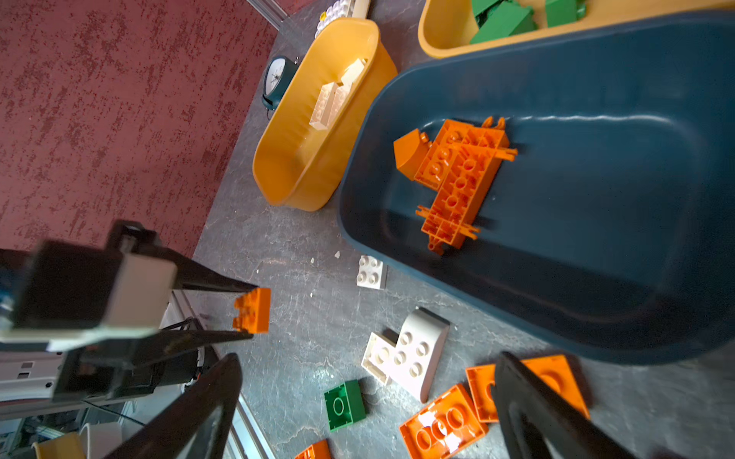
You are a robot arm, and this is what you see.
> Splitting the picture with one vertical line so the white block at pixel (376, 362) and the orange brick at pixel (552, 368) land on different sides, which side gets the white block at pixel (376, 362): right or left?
left
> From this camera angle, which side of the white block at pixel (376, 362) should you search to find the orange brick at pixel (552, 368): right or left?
right
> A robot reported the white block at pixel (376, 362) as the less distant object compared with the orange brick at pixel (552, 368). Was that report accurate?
no
